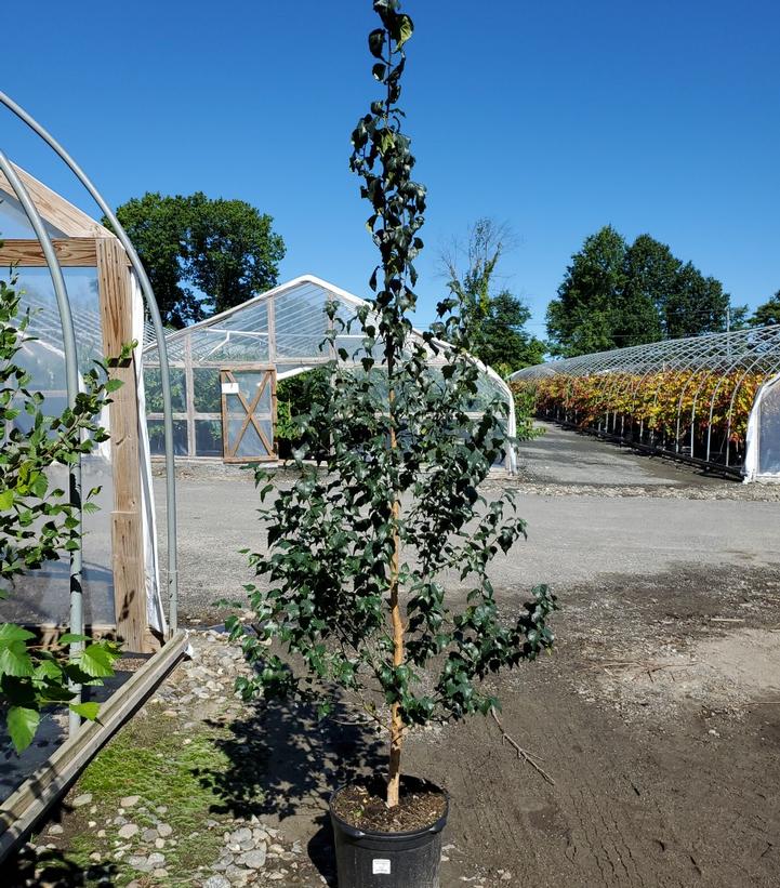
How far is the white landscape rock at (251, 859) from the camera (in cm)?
331.4
